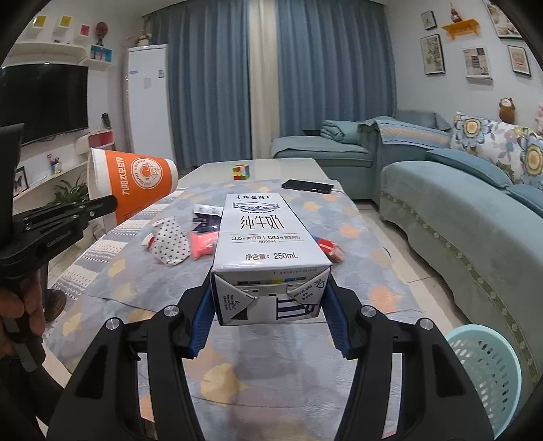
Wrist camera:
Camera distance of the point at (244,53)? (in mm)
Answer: Approximately 1781 mm
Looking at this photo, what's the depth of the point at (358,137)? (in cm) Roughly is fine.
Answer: Approximately 146 cm
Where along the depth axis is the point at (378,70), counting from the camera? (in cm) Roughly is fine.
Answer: Approximately 183 cm
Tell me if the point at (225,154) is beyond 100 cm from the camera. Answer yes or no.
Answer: Yes
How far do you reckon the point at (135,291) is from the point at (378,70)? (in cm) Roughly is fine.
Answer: Approximately 295 cm
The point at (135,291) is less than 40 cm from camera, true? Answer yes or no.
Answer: Yes
